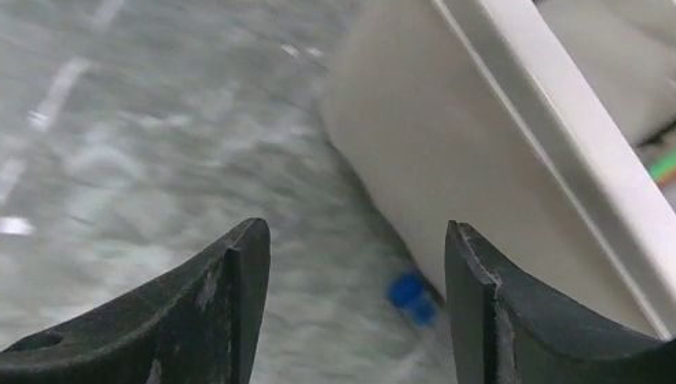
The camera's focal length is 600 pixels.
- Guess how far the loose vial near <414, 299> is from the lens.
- Its depth is about 24.0 cm.
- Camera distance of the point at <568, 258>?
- Roughly 14.0 cm from the viewpoint.
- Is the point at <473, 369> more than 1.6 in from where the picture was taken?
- yes
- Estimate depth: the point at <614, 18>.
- Depth: 31.5 cm.
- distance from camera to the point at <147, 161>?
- Approximately 22.4 cm.
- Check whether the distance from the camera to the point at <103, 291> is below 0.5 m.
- yes
